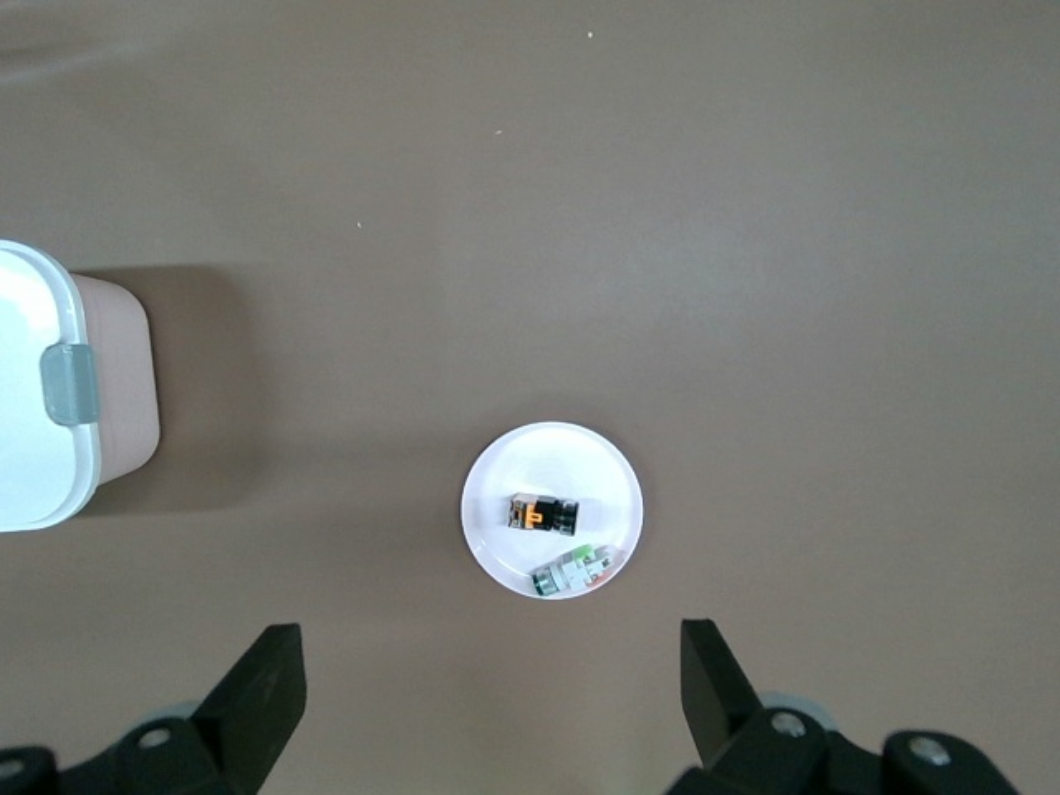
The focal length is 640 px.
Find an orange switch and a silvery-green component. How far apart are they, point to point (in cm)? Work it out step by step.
Orange switch: pixel (545, 514), depth: about 63.0 cm
Silvery-green component: pixel (575, 572), depth: about 64.2 cm
Difference across the image: about 6.7 cm
Depth difference = 64.2 - 63.0 = 1.2 cm
Total distance = sqrt(difference across the image^2 + depth difference^2) = sqrt(6.7^2 + 1.2^2) = 6.8 cm
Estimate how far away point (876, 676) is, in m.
0.674
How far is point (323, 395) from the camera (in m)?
0.663
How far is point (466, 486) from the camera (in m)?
0.652
